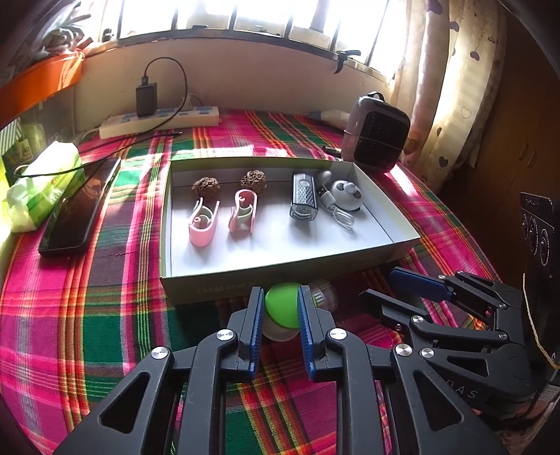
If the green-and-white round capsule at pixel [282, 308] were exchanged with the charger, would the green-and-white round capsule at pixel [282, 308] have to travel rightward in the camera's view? no
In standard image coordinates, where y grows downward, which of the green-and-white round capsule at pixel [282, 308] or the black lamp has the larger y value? the green-and-white round capsule
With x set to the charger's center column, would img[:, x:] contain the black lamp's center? yes
